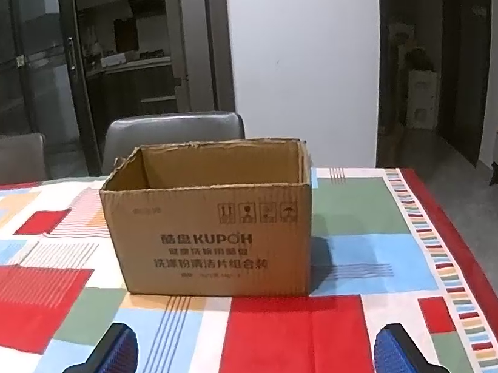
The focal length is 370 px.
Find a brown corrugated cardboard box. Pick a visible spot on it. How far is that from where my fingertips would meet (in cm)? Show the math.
Where the fingertips would meet: pixel (259, 326), depth ≈ 12.9 cm
Brown corrugated cardboard box: pixel (211, 224), depth ≈ 39.3 cm
Ahead = object depth − fingertip depth = 39.3 − 12.9 = 26.4 cm
Right of the fingertips ≈ -4.8 cm
Down from the fingertips ≈ -3.6 cm
Total distance = √(ahead² + right² + down²) = √(26.4² + (-4.8)² + (-3.6)²) = 27.1 cm
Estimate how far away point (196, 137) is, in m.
0.85
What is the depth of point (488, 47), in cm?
210.6
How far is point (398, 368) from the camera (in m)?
0.10
